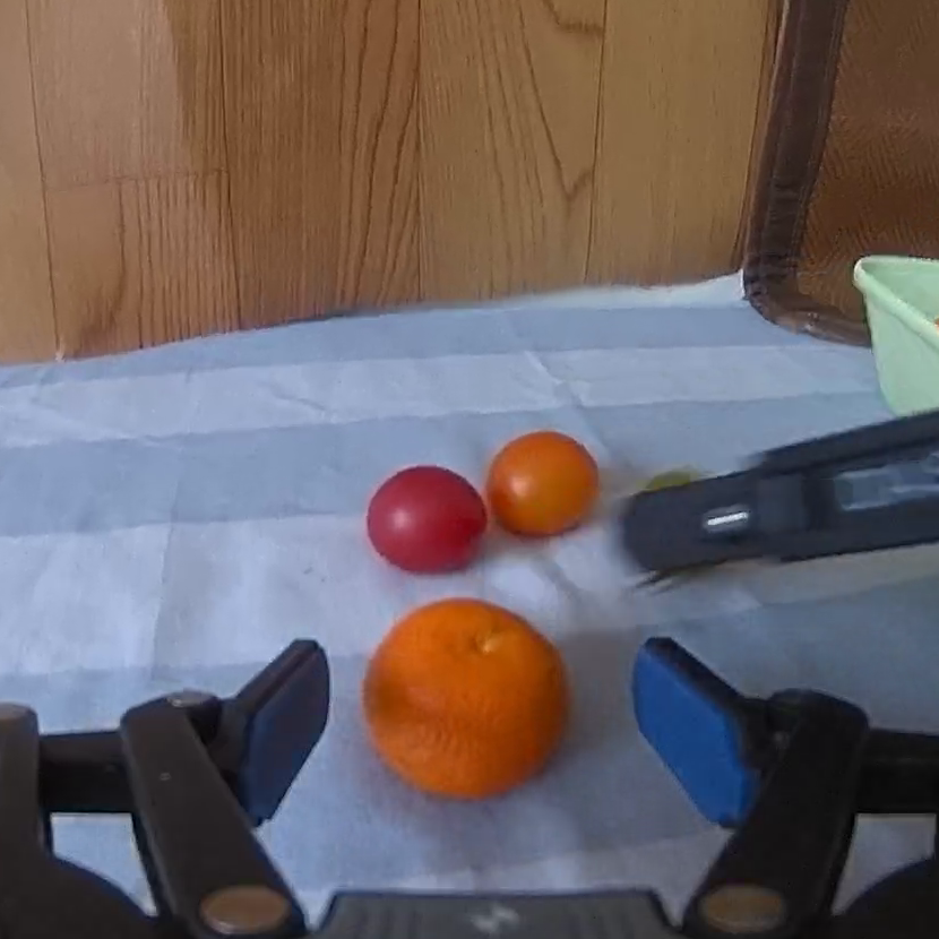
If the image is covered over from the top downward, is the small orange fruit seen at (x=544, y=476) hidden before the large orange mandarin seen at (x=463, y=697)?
yes
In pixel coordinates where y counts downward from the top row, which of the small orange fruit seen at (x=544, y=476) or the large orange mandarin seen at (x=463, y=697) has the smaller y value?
the small orange fruit
